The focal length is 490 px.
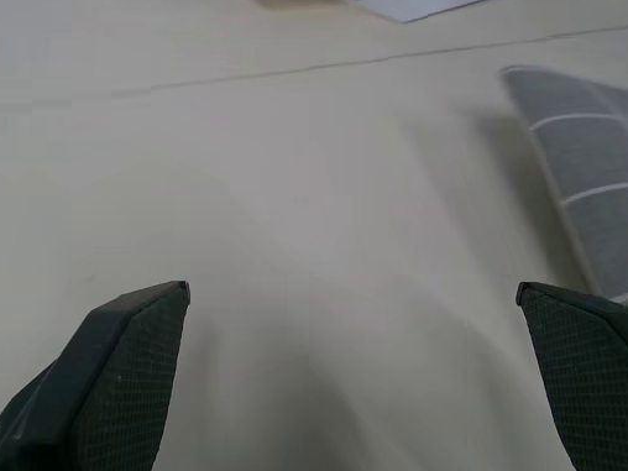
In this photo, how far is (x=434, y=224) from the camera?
0.18m

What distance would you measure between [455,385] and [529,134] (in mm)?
111

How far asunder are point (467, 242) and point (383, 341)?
0.06 meters

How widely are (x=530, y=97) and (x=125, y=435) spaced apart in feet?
0.65

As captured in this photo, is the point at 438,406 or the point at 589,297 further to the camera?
the point at 438,406

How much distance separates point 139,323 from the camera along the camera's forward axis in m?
0.08

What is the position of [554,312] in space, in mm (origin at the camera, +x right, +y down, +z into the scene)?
(44, 14, 89)

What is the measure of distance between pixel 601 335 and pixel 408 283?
8.3 cm

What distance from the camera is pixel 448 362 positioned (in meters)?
0.13

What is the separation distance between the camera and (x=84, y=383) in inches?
2.41

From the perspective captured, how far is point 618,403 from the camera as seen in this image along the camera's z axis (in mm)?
70

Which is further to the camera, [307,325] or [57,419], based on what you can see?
[307,325]

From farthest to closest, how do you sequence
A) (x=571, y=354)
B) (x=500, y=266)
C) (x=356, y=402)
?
1. (x=500, y=266)
2. (x=356, y=402)
3. (x=571, y=354)

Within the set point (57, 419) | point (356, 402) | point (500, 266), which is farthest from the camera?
point (500, 266)

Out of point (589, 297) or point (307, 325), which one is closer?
point (589, 297)

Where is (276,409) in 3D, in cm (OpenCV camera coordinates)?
(-0.9, 4.4, 12.0)

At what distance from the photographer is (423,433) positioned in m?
0.12

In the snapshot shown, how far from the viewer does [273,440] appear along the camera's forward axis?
114 mm

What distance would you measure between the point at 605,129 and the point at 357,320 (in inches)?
4.67

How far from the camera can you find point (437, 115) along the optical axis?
0.24 meters

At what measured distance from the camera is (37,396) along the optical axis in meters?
0.06

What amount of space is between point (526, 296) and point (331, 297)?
62mm

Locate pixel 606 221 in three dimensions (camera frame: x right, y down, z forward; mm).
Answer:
(90, -4, 150)
